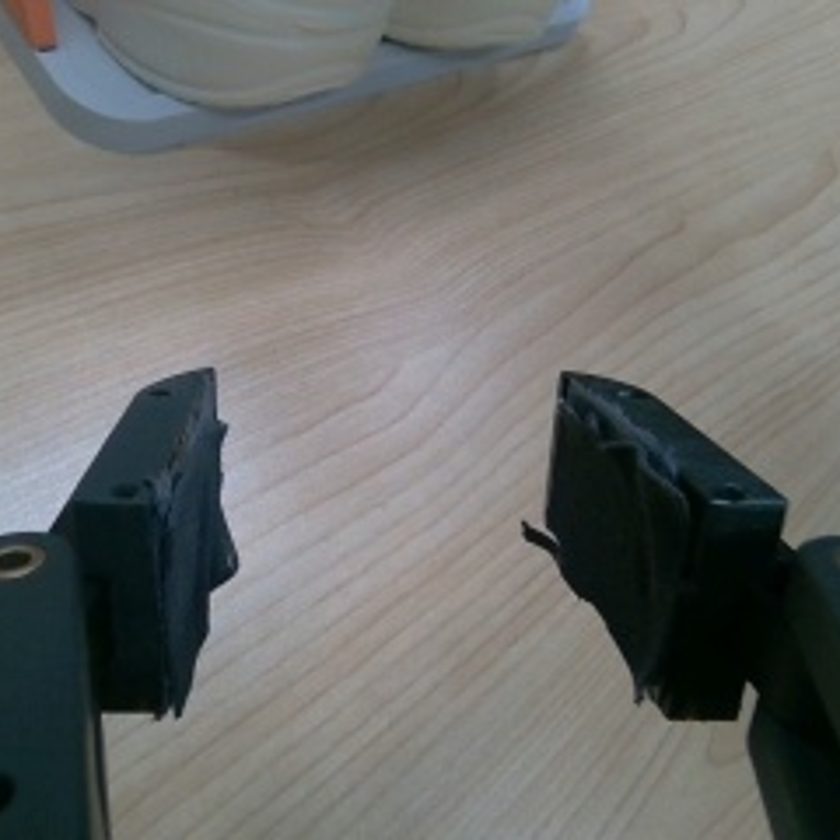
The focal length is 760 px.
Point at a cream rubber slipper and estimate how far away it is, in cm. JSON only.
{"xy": [232, 54], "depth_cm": 20.1}
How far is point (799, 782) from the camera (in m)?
0.07
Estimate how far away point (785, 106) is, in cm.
36.5
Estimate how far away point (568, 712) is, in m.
0.18
